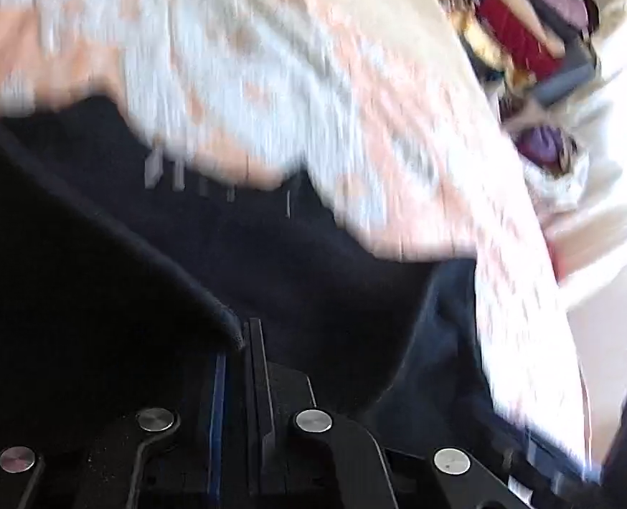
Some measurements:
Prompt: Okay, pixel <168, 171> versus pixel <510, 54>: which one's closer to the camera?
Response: Pixel <168, 171>.

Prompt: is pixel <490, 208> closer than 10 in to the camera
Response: No.

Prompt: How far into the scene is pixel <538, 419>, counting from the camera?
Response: 17 in.

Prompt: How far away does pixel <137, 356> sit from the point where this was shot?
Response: 5 in.

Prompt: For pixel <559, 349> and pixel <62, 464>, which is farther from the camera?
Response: Pixel <559, 349>.

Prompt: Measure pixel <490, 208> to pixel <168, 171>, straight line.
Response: 18 in.

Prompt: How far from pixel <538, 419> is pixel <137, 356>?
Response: 18 in.

